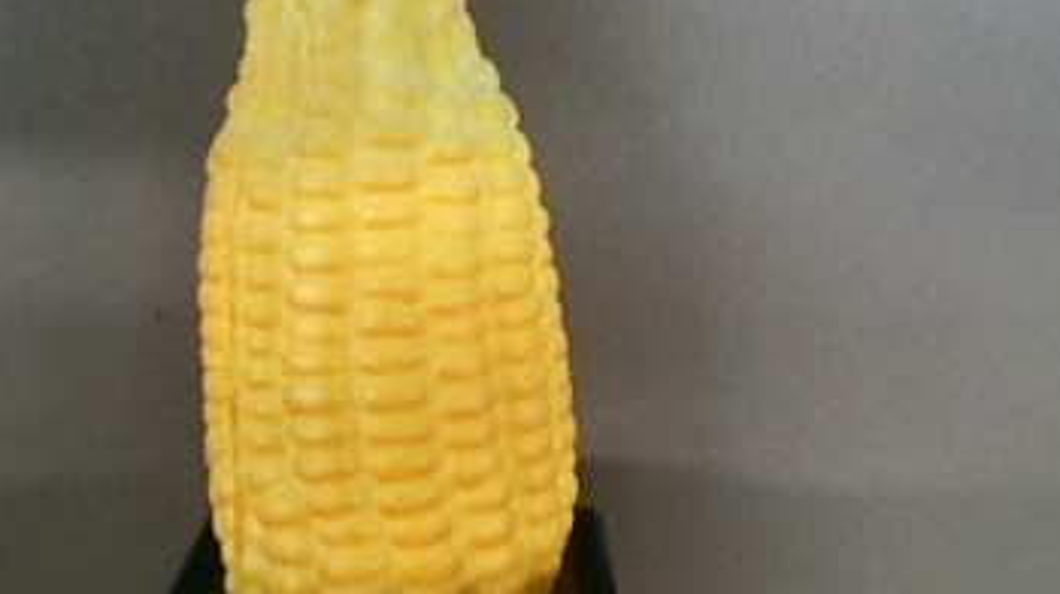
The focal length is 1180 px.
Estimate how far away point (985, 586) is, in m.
0.166
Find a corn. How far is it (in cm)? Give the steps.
Position in the image: (392, 428)
Opposite edges: (205, 340), (562, 328)
Span in the image = √((562 - 205)² + (340 - 328)²) = 357 px
Real span ≈ 4.1 cm
Depth = focal length × real span / span in the image = 1180 × 4.1 / 357 = 13.6 cm
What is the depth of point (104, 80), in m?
0.155
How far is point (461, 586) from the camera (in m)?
0.129
